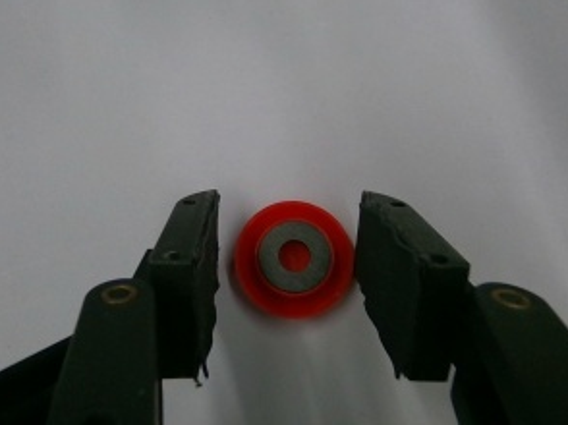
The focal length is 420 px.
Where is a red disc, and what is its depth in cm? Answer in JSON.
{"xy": [288, 304], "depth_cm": 10.1}
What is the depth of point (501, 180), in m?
0.117
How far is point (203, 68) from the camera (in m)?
0.131
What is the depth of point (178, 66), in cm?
13.1
